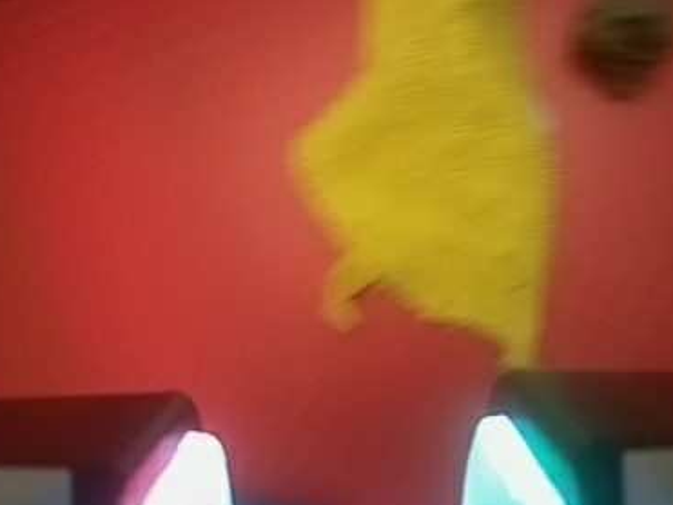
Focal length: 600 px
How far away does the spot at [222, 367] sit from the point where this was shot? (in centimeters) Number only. 21.6
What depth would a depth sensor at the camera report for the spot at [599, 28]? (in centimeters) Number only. 18.8
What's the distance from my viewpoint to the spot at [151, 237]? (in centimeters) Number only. 21.6
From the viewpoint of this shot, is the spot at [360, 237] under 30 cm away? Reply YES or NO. YES
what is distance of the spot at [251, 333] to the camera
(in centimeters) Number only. 21.4
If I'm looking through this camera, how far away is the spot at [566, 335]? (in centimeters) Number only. 20.1
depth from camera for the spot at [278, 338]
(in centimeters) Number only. 21.3
